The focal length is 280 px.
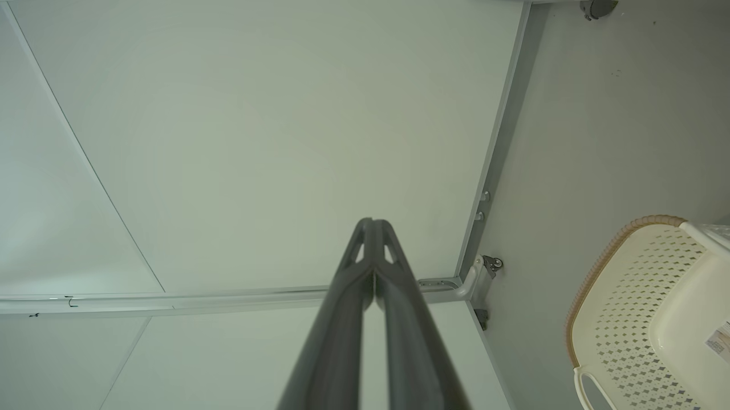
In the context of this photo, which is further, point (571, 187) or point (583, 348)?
point (571, 187)

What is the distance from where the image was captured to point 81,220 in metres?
0.844

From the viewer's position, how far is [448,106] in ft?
2.501

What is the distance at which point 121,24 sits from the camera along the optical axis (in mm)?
601

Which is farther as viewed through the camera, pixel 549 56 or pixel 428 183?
pixel 428 183

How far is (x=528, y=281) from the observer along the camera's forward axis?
2.602 ft

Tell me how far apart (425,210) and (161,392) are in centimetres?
94.9

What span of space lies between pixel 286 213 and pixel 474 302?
0.804 metres

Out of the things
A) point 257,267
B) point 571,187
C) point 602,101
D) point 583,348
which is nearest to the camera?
point 583,348

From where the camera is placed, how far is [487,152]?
84.6 centimetres

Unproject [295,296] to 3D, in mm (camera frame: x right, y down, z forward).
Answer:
(-258, 348, 1048)

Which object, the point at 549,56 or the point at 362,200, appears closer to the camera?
the point at 549,56

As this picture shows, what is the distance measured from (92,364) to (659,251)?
1389mm

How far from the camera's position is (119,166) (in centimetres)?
77.3

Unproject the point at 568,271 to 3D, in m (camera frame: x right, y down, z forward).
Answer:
(0.481, 0.158, 0.646)

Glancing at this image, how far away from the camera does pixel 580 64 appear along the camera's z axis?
1.893ft

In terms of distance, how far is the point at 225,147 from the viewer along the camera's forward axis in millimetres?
776

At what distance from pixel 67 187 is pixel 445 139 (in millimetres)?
1121

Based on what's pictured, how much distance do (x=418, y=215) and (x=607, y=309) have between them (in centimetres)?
58.1

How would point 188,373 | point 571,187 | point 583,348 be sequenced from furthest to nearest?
1. point 188,373
2. point 571,187
3. point 583,348

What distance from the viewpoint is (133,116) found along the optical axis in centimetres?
70.5

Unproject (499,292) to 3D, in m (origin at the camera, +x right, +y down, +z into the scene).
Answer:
(0.463, 0.305, 0.950)

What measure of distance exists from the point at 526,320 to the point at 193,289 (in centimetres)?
116.1
